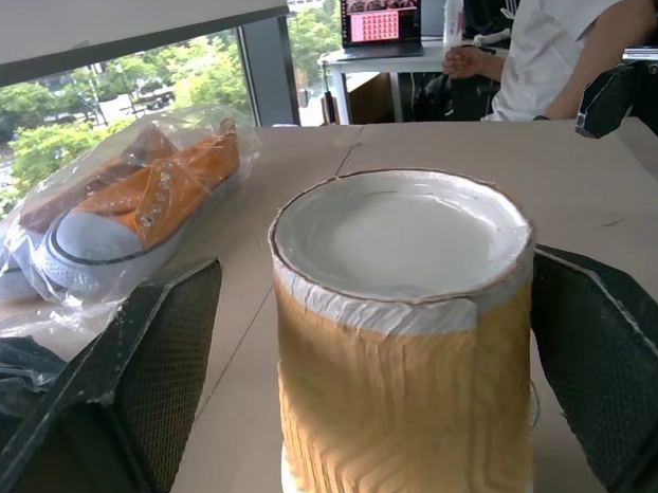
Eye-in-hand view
Which of point <147, 349> or point <458, 203> is the shorter distance from the camera? Answer: point <147, 349>
What is the distance between the camera and the white shirt? Answer in centimeters. Just the number. Write 'N/A' for anything that's not in the picture. Answer: 94.4
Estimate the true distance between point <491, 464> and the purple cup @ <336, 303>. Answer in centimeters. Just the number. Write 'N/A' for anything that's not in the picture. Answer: N/A
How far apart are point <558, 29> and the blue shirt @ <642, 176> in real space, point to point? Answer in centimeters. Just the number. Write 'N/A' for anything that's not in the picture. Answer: N/A
